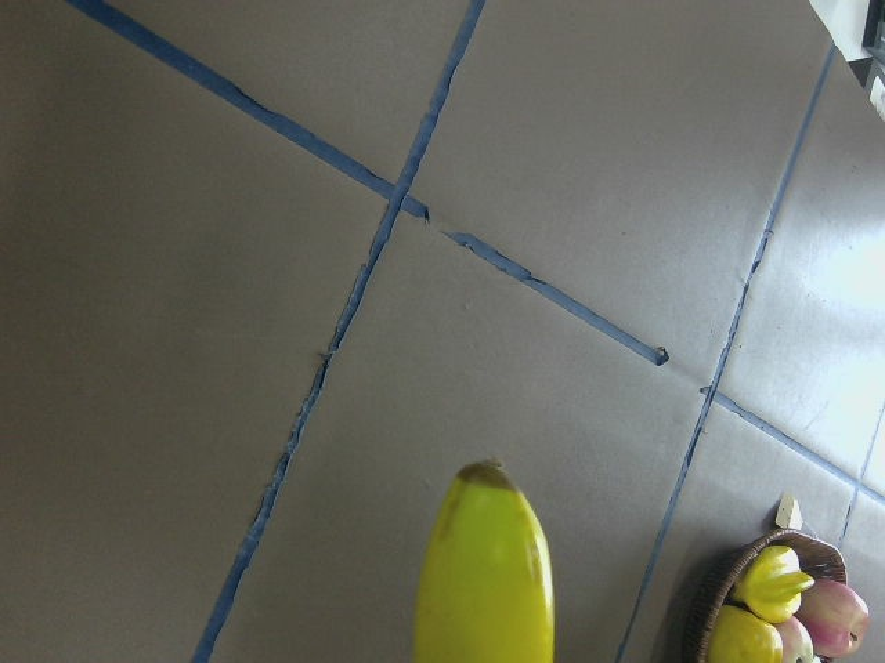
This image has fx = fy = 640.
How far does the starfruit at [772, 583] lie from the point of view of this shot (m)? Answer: 0.625m
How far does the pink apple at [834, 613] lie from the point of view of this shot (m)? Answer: 0.697m
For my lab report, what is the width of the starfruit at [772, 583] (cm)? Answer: 6.3cm
